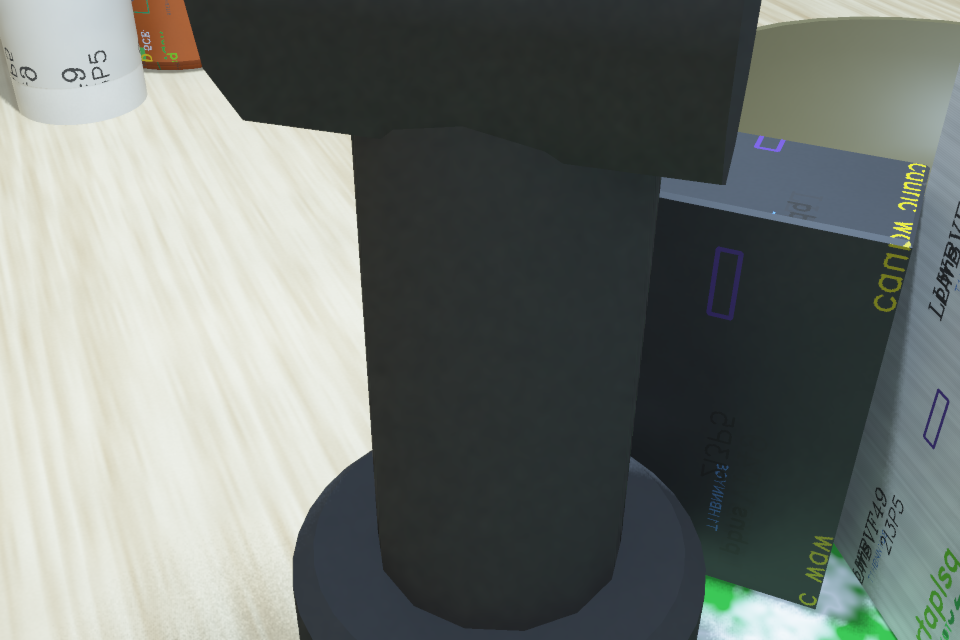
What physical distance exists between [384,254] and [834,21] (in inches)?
11.59

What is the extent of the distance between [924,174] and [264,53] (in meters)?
0.125

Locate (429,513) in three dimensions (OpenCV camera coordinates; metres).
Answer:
(-0.008, 0.029, 0.163)

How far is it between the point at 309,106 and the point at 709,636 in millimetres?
141

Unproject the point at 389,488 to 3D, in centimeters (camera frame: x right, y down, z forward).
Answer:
(-1.4, 2.6, 16.9)

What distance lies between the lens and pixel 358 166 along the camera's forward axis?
14.0cm

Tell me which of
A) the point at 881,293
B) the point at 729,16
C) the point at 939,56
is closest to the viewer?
the point at 729,16

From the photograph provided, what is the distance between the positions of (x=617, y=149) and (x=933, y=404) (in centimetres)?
10.3

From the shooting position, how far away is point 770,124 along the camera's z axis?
1.231ft

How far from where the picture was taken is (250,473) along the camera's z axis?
25.7 cm

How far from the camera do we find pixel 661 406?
20.9cm

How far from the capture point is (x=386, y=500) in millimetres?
172

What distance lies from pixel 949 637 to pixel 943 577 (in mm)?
11

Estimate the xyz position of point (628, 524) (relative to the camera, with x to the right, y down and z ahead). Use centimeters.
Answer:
(2.6, 3.6, 19.3)

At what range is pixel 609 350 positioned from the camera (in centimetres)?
14.9

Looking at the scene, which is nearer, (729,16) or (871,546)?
(729,16)

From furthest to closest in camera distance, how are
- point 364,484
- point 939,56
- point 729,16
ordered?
1. point 939,56
2. point 364,484
3. point 729,16

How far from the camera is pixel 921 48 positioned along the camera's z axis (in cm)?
38.5

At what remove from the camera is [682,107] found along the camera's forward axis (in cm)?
11.1

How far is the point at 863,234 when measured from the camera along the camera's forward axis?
17.5 cm

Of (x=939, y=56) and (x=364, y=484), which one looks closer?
(x=364, y=484)

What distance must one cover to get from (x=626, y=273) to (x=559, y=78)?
3.8 cm

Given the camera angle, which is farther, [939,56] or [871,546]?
[939,56]
